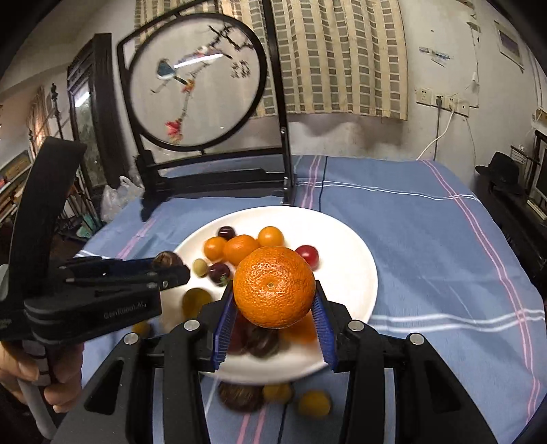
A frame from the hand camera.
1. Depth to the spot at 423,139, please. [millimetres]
Around 778mm.
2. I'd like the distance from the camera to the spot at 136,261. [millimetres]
Its depth is about 165mm.
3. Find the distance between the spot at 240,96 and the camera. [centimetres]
Roughly 32.1cm from the viewpoint.
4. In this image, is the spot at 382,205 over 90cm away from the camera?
nope
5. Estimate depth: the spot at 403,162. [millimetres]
The depth is 503mm.
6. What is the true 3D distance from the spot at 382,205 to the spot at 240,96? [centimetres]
About 33.0cm.
